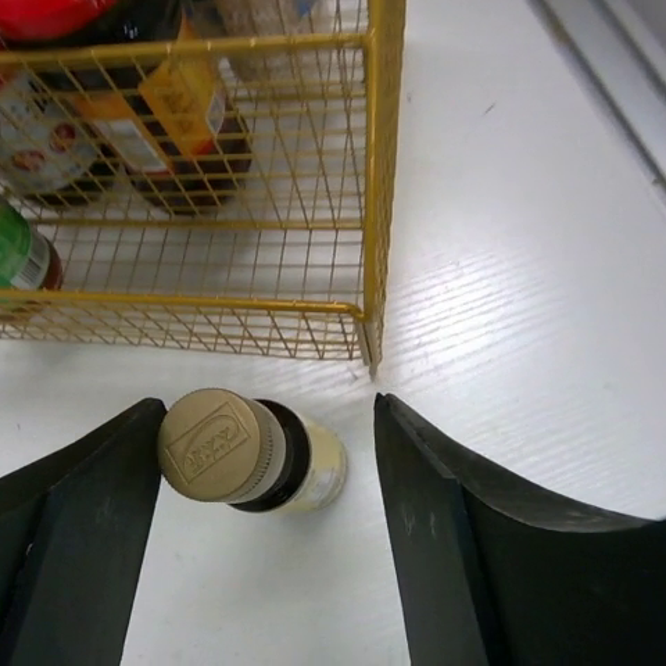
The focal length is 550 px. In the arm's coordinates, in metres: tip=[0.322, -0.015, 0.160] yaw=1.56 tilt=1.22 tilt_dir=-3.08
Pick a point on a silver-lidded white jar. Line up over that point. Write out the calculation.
Silver-lidded white jar: at (247, 454)
Spot straight below the gripper: (269, 407)
Gap right in the picture ≈ 0.000 m
Gap up in the picture ≈ -0.015 m
Picture right, in the arm's axes = (cos(yaw), sin(yaw)) = (cos(1.56), sin(1.56)) = (0.011, 1.000)
Picture up, in the arm's axes = (-sin(yaw), cos(yaw)) = (-1.000, 0.011)
Move = gap right × picture right + gap up × picture up = 0.000 × (0.011, 1.000) + (-0.015) × (-1.000, 0.011) = (0.015, 0.000) m
New position = tip + move = (0.322, -0.015) + (0.015, 0.000) = (0.337, -0.015) m
Distance to move = √(0.015² + 0.000²) = 0.015 m
Lined up to begin with (within 0.02 m)? 0.015 < 0.02, so yes
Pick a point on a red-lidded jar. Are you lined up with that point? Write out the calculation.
Red-lidded jar: at (164, 114)
Spot straight below the gripper: (269, 407)
Gap right in the picture ≈ -0.047 m
Gap up in the picture ≈ 0.124 m
Picture right, in the arm's axes = (cos(yaw), sin(yaw)) = (cos(1.56), sin(1.56)) = (0.011, 1.000)
Picture up, in the arm's axes = (-sin(yaw), cos(yaw)) = (-1.000, 0.011)
Move = gap right × picture right + gap up × picture up = -0.047 × (0.011, 1.000) + 0.124 × (-1.000, 0.011) = (-0.125, -0.046) m
New position = tip + move = (0.322, -0.015) + (-0.125, -0.046) = (0.197, -0.061) m
Distance to move = √((-0.125)² + (-0.046)²) = 0.133 m
Lined up (within 0.02 m)? 0.133 ≥ 0.02, so no
